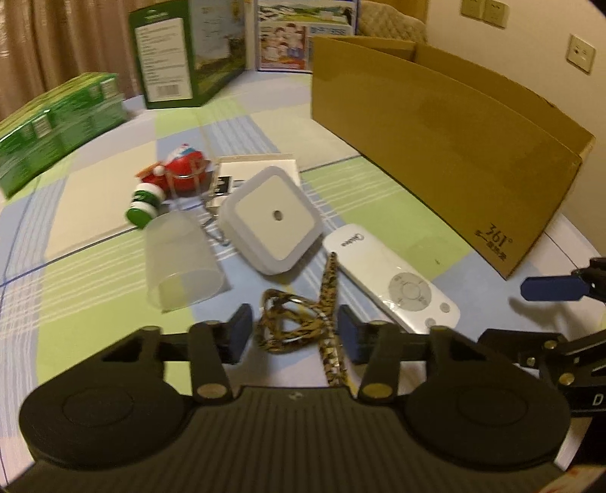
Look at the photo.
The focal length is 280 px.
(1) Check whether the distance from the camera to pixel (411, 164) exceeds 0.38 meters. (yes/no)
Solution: no
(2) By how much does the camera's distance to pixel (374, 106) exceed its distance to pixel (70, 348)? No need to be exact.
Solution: 0.12 meters
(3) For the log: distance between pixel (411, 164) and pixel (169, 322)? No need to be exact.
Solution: 0.26 meters
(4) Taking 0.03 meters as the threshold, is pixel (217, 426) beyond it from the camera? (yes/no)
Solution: yes
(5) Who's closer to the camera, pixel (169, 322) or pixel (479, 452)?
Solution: pixel (479, 452)
